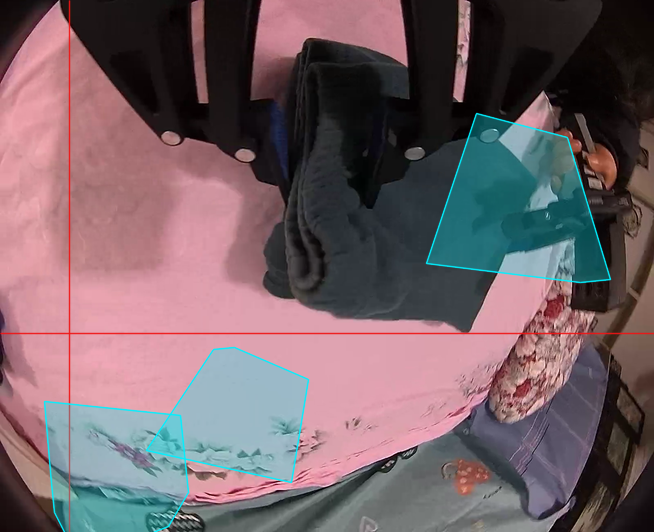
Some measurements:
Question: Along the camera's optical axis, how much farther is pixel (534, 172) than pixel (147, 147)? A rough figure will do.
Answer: Roughly 127 mm.

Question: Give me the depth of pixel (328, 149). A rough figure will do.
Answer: Roughly 92 mm.

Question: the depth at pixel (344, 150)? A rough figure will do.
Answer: Roughly 94 mm.

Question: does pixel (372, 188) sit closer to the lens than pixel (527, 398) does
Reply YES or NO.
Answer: YES.

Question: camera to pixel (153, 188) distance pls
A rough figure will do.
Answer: Roughly 98 mm.

